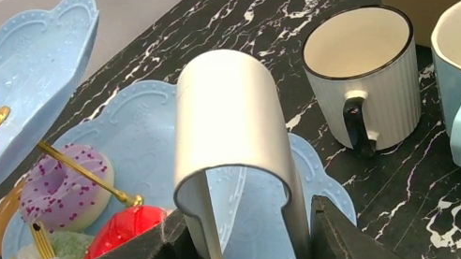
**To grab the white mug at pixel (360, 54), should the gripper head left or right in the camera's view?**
right

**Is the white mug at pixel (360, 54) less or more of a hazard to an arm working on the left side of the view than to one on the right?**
less

